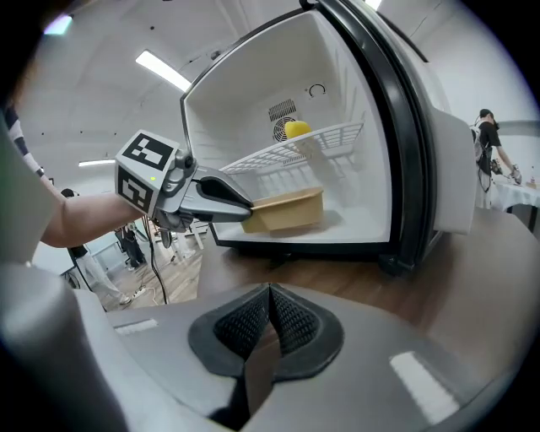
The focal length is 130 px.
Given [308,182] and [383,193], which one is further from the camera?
[308,182]

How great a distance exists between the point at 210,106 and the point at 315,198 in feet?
1.362

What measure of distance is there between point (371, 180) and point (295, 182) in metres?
0.247

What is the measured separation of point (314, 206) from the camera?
19.0 centimetres

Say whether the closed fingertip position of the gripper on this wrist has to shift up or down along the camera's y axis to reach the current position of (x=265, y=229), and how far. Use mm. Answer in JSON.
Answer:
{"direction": "up", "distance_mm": 30}

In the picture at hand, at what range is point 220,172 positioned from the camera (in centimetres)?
20.7

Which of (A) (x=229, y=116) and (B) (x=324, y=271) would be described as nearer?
(B) (x=324, y=271)

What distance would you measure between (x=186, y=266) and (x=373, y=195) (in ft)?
8.518

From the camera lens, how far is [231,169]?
324mm

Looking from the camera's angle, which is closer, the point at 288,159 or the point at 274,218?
the point at 274,218

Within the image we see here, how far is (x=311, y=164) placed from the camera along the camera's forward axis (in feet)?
1.190

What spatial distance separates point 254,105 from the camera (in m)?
0.361

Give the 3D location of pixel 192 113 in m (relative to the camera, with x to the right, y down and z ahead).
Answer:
(-0.219, -0.293, 0.271)

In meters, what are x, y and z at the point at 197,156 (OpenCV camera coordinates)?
(-0.195, -0.161, 0.297)

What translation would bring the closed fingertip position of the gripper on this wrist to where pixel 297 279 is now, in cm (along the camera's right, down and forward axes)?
(5.4, 5.5, 9.5)

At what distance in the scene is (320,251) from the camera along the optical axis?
21.1 cm

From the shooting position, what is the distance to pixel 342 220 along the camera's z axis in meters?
0.241

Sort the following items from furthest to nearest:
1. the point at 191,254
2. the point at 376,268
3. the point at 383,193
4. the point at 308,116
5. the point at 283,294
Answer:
the point at 191,254 → the point at 308,116 → the point at 376,268 → the point at 383,193 → the point at 283,294

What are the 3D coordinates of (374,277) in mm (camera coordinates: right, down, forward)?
(159, 93, 151)

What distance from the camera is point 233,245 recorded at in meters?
0.328

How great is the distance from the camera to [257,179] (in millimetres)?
471

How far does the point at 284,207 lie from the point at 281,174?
0.865 feet

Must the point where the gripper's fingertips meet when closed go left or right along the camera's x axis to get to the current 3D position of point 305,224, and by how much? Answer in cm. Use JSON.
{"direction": "right", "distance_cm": 6.5}

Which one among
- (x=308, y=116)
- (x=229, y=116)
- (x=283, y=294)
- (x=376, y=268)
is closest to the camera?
(x=283, y=294)

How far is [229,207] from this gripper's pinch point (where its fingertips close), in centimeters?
11.0

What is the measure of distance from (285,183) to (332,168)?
157mm

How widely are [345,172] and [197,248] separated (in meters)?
2.972
